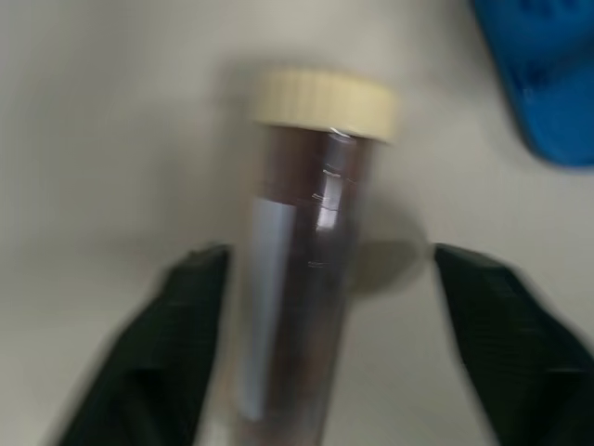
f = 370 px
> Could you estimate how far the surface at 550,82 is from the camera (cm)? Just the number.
8.7
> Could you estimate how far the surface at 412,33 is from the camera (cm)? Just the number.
9.1
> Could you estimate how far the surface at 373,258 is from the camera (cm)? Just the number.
10.0
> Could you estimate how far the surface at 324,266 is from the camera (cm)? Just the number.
8.5
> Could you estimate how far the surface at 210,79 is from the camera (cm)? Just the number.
9.7
